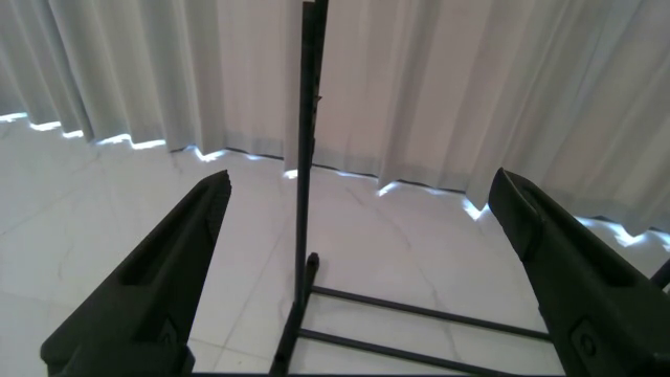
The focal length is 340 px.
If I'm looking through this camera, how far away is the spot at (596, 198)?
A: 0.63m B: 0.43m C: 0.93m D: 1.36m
D
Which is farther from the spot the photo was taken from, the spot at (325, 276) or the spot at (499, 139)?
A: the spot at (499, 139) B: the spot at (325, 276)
A
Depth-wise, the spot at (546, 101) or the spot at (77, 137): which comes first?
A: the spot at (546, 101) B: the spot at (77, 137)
A
